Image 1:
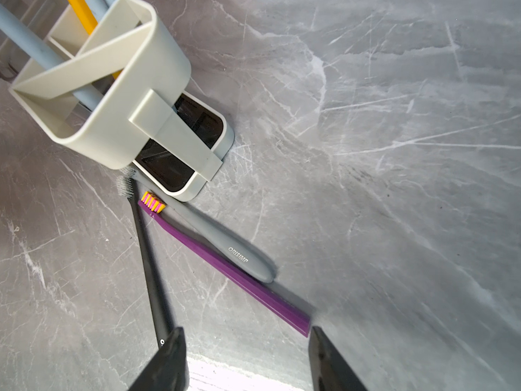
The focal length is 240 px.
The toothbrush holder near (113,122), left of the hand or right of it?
Left.
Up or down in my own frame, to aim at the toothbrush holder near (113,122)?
Up.
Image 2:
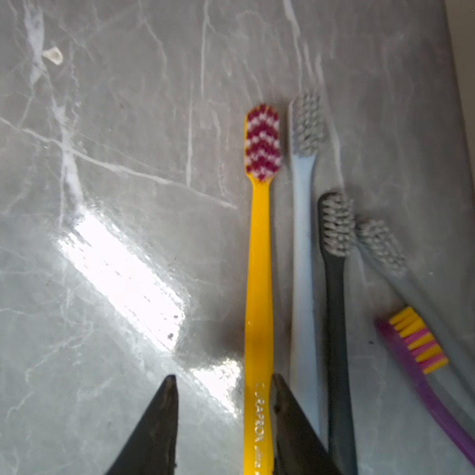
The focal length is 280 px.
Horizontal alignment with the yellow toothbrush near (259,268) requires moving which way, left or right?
Right.
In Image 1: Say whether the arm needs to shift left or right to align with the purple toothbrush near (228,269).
Left.
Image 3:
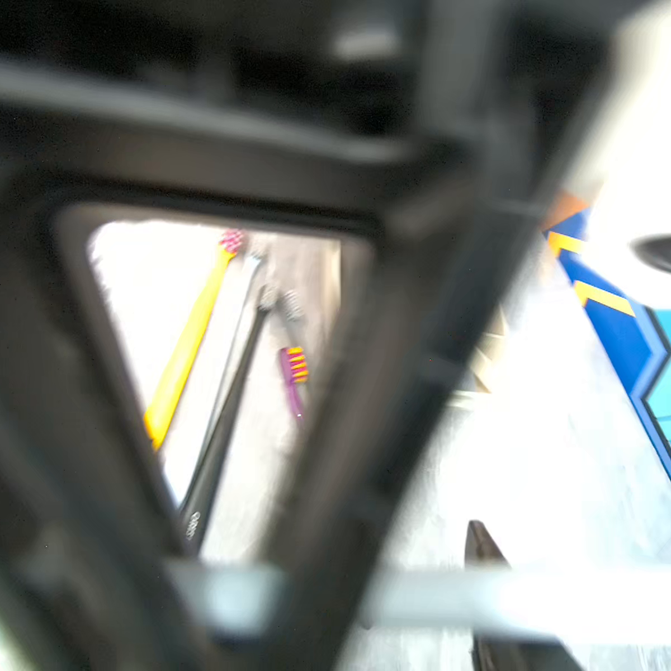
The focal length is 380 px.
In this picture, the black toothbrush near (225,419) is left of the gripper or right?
Left.
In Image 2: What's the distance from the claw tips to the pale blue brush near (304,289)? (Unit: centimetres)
4.6 cm.
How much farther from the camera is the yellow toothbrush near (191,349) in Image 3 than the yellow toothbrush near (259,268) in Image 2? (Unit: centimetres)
12.9 cm.
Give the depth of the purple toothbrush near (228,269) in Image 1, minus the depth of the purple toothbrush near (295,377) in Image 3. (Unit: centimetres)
-7.9 cm.
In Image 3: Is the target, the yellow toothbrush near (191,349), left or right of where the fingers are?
Left.
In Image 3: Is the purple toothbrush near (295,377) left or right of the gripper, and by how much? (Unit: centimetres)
6.9 cm to the left.
